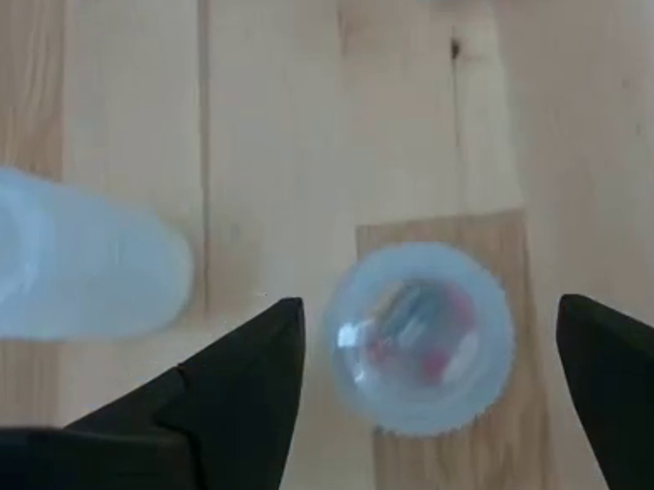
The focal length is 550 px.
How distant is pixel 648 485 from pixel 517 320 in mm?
69

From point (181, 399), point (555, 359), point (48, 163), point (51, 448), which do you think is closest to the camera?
point (51, 448)

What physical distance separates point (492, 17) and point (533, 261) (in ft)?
0.238

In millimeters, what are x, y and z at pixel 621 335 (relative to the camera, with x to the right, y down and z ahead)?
(45, 14, 81)

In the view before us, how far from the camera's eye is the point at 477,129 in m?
0.151

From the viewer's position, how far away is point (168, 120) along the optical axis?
168 mm

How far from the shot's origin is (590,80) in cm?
14.7

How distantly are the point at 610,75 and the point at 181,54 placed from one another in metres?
0.127

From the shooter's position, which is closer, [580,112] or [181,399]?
[181,399]

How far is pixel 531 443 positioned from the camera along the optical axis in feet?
0.448

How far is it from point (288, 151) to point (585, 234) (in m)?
0.086

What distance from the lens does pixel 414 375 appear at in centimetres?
14.1

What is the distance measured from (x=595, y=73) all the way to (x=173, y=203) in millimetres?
127

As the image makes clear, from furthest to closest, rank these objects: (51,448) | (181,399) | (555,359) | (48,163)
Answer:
1. (48,163)
2. (555,359)
3. (181,399)
4. (51,448)

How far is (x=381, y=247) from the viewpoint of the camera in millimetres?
151

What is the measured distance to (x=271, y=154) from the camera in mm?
161

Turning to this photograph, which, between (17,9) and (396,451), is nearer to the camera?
(396,451)

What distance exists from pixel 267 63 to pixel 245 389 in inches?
4.59

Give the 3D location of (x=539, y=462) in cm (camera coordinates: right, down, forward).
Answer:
(5.4, 5.5, 13.6)

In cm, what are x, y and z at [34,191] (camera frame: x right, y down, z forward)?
(-5.4, -1.0, 10.7)

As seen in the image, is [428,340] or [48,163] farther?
[48,163]

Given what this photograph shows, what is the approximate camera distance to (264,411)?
8.2 centimetres

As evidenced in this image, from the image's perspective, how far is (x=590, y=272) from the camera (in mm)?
139
